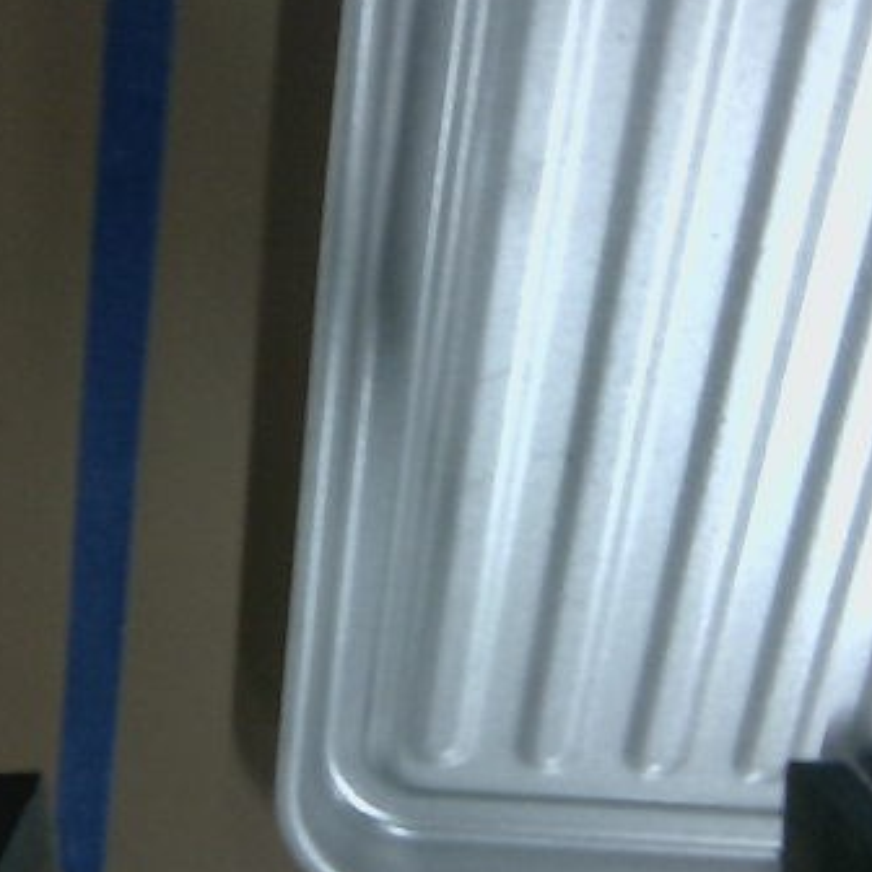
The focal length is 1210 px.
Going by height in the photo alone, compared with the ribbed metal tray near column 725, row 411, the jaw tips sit lower.
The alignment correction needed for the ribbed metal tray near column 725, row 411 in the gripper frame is 5.4 centimeters to the right and 4.5 centimeters up.
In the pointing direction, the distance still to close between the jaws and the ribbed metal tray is 4.2 centimeters.
